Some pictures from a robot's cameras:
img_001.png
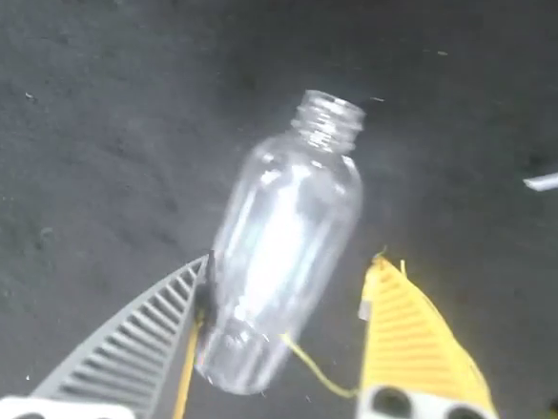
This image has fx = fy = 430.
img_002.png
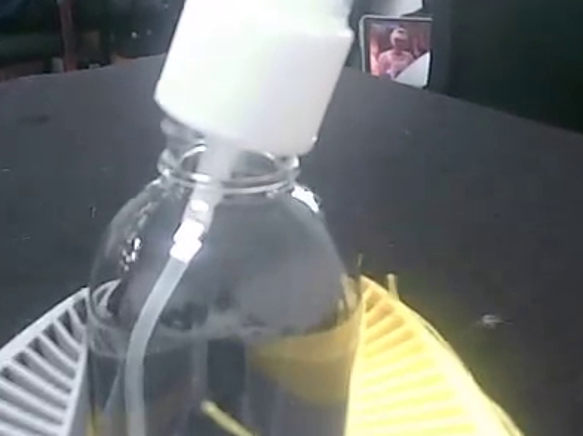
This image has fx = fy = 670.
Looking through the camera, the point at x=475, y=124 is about 44.5cm away.
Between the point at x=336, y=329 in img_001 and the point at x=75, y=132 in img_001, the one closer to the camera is the point at x=75, y=132 in img_001.
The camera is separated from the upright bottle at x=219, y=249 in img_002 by 9.2cm.
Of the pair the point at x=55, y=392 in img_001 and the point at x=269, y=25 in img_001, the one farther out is the point at x=269, y=25 in img_001.
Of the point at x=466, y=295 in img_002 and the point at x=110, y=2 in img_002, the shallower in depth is the point at x=466, y=295 in img_002.
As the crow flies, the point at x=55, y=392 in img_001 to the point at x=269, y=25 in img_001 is 12.9cm.
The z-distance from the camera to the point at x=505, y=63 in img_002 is 67.8cm.
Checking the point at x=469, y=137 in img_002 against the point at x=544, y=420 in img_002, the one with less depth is the point at x=544, y=420 in img_002.
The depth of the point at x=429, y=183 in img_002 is 36.2cm.
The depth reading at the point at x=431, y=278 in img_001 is 19.1cm.
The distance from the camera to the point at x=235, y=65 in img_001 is 15.9cm.
